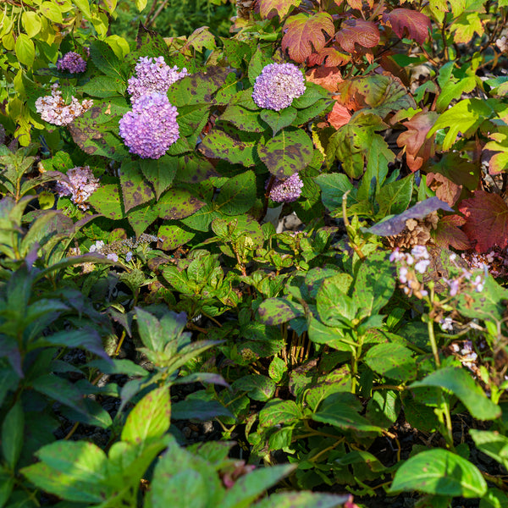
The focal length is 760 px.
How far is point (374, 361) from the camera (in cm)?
122.3
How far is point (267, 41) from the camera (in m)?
1.802
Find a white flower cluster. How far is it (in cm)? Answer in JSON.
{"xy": [59, 107], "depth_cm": 171.2}
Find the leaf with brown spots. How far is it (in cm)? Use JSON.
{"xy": [286, 152], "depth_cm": 160.5}
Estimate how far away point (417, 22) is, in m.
1.688
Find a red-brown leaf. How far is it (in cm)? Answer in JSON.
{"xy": [418, 139], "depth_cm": 168.2}
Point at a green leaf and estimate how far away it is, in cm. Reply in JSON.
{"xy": [439, 475], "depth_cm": 108.6}
